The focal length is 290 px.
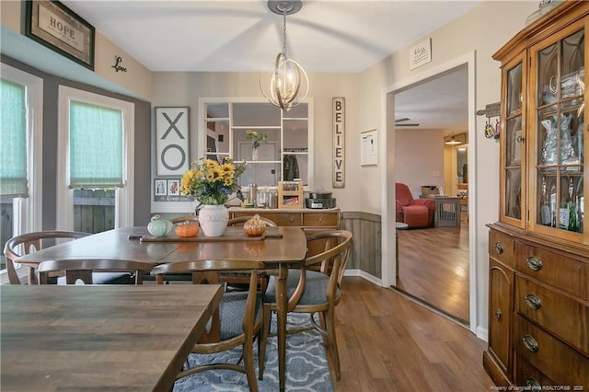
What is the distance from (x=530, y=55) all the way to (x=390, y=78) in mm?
1923

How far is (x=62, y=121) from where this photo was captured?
9.27 feet

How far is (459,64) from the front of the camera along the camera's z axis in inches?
99.5

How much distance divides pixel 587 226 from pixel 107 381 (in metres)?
1.70

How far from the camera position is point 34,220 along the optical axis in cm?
260

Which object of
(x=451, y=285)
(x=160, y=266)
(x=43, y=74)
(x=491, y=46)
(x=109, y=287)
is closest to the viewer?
(x=109, y=287)

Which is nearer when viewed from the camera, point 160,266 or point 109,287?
point 109,287

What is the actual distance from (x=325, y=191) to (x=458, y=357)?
2.22 metres

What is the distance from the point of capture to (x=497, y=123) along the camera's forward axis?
2.13 meters

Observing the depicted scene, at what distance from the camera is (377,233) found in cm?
354

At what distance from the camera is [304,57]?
11.1 feet

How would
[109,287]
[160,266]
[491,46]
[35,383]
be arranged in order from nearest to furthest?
[35,383]
[109,287]
[160,266]
[491,46]

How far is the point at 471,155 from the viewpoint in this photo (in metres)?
2.45

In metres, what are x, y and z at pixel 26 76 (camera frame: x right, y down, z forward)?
(-2.26, -1.00, 2.48)

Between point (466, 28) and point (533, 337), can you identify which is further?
point (466, 28)

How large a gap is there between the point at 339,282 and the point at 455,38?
234cm

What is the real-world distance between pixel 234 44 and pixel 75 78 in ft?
5.17

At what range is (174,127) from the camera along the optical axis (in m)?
3.80

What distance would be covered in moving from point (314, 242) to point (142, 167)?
7.75 feet

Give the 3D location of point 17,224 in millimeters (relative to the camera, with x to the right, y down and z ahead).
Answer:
(-2334, 244, 2477)

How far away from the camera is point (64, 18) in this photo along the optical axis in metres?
2.33

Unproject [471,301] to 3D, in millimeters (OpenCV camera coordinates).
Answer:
(1455, 865, 2418)

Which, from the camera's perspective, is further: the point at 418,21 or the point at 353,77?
the point at 353,77
